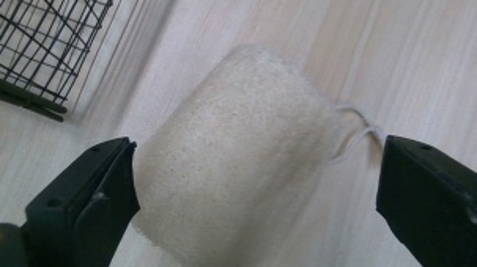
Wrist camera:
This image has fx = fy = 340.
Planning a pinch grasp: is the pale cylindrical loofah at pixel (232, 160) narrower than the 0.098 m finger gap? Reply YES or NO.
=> YES
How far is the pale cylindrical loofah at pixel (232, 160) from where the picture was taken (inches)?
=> 4.4 in
